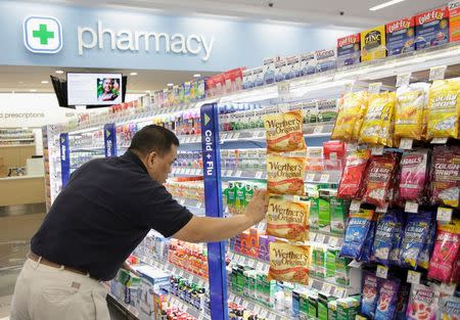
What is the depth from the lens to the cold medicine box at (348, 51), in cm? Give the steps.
Opposite edges: (348, 35), (348, 65)
Actual size across the view: about 15.3 cm
Size in pixels = 65 - 35 = 30 px
Focal length: about 470 px
Distance from the camera = focal length * actual size / size in pixels = 470 * 15.3 / 30 = 239.7 cm
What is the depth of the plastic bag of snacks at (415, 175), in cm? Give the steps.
Opposite edges: (415, 151), (411, 201)
Actual size across the view: about 20.7 cm
Size in pixels = sqrt((415 - 411)^2 + (201 - 151)^2) = 50 px
Distance from the camera = focal length * actual size / size in pixels = 470 * 20.7 / 50 = 194.6 cm
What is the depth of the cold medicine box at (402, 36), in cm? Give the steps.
Opposite edges: (400, 19), (400, 54)
Actual size across the view: about 16.0 cm
Size in pixels = 54 - 19 = 35 px
Distance from the camera = focal length * actual size / size in pixels = 470 * 16.0 / 35 = 214.9 cm
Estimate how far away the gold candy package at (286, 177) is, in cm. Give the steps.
Opposite edges: (286, 156), (286, 194)
Actual size across the view: about 19.5 cm
Size in pixels = 194 - 156 = 38 px
Distance from the camera = focal length * actual size / size in pixels = 470 * 19.5 / 38 = 241.2 cm
